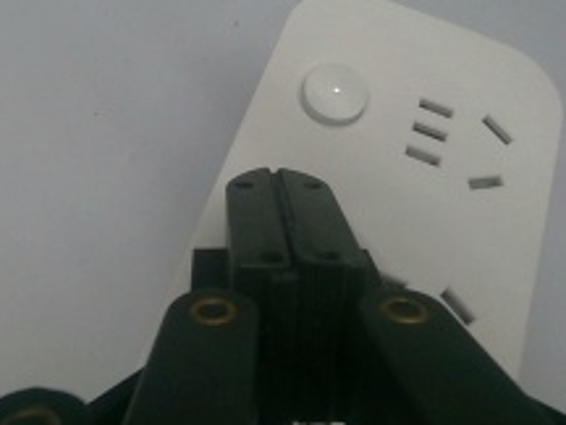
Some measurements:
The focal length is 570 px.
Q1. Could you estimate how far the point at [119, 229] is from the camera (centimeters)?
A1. 14.2 centimeters

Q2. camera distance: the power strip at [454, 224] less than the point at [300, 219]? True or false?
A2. False

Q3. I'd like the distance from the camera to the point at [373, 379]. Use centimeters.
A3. 6.9 centimeters

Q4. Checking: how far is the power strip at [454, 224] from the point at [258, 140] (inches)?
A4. 1.7 inches

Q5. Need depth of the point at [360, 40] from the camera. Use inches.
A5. 5.3 inches

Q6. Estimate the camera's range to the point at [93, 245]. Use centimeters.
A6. 13.9 centimeters

